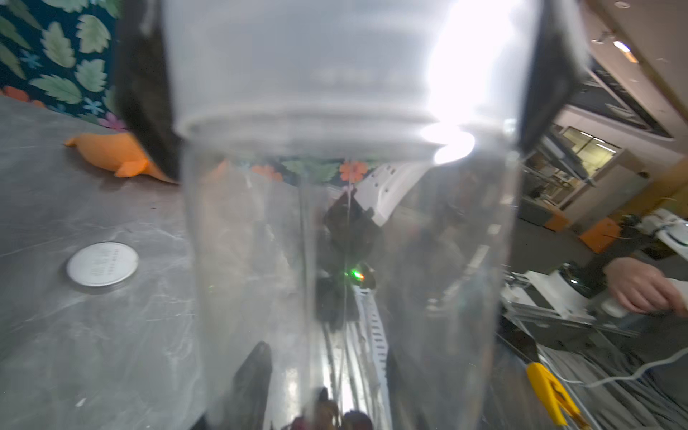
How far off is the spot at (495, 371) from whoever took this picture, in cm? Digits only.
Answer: 47.4
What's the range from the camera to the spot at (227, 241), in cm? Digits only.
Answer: 7.0
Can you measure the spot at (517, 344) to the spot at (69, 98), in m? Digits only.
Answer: 1.095
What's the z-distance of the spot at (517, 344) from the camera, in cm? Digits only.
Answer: 55.4
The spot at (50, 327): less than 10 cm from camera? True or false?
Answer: False.
